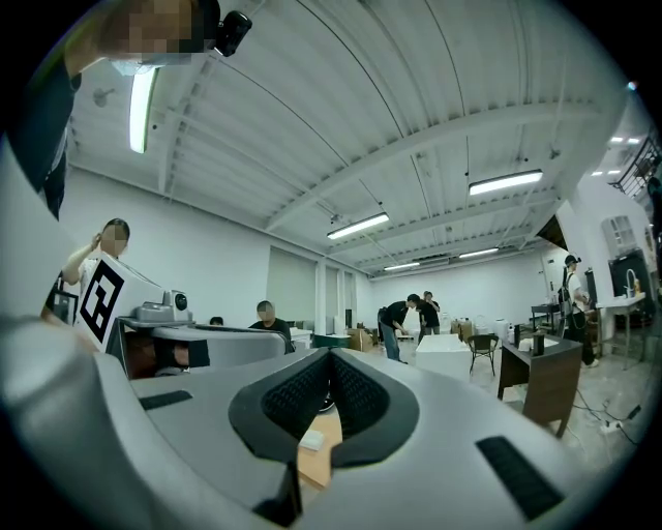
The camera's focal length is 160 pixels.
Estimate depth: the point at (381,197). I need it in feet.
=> 7.5 ft
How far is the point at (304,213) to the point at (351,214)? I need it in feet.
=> 2.8 ft
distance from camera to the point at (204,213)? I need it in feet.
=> 6.9 ft
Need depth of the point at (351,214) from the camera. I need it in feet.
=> 9.1 ft
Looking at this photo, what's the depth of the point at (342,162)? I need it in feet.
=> 5.5 ft
